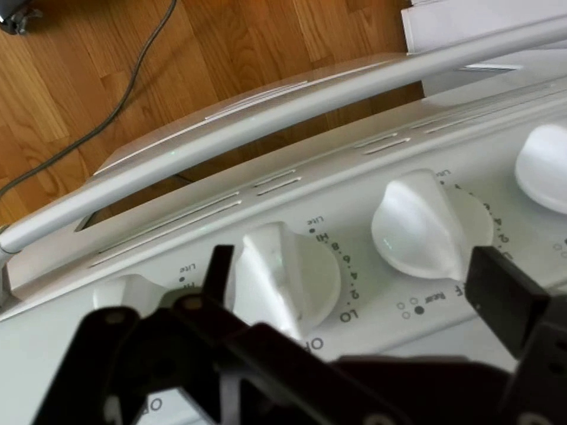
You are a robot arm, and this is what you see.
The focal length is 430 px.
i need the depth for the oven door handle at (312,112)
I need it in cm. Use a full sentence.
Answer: In this image, the depth of the oven door handle at (312,112) is roughly 26.6 centimetres.
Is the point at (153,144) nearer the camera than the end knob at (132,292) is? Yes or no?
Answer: No.
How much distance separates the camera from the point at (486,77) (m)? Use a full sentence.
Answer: The distance from the camera to the point at (486,77) is 0.457 metres.
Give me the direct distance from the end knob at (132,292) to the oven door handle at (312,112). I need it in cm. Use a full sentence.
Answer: The distance from the end knob at (132,292) to the oven door handle at (312,112) is 15.1 centimetres.
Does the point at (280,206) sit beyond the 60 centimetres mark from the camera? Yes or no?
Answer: No.
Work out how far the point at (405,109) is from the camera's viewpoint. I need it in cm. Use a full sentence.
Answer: From the lens, the point at (405,109) is about 38.1 centimetres away.
